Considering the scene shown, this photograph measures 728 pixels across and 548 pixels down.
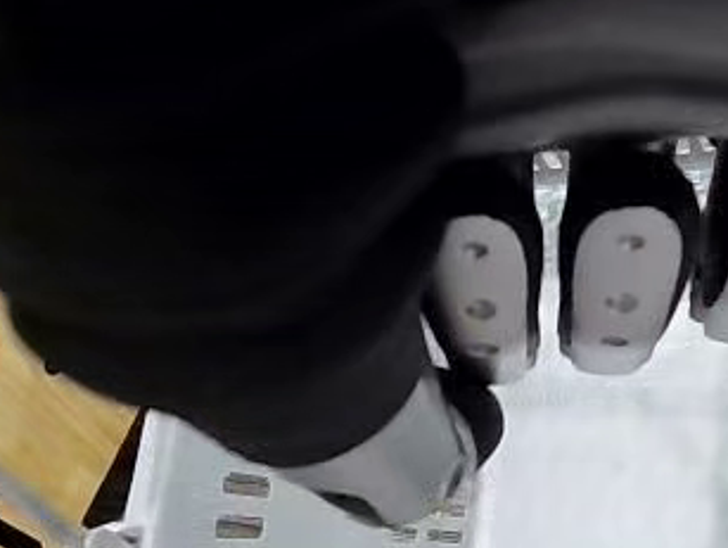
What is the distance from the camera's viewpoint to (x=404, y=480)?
9.8cm

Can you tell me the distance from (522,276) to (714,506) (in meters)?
0.261

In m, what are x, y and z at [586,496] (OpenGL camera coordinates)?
(0.105, -0.105, -0.318)

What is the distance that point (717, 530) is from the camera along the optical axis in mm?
287

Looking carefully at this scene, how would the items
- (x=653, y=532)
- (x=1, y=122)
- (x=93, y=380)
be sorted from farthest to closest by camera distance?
(x=653, y=532), (x=93, y=380), (x=1, y=122)

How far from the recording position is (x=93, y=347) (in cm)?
6.7

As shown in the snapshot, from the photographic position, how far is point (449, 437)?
4.01 inches

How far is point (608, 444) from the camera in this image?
12.62 inches

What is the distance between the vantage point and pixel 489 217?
3.25 inches

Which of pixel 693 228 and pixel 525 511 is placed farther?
pixel 525 511

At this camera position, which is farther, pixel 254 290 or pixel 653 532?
pixel 653 532

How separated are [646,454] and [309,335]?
0.953 feet

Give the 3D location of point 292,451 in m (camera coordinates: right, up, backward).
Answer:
(-0.008, -0.020, -0.082)

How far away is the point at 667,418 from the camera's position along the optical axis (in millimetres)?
312

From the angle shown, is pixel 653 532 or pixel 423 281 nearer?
pixel 423 281

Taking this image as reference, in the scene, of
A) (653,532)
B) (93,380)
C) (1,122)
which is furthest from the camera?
(653,532)

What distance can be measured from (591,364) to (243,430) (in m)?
0.058

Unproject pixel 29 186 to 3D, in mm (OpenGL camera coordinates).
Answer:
(-22, 5, -54)

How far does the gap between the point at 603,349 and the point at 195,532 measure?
16.2cm

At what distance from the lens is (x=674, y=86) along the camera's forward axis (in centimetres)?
6.1

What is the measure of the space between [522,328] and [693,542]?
0.251m

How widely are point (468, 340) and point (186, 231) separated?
0.189 feet

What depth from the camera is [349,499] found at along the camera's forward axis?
10.0 centimetres
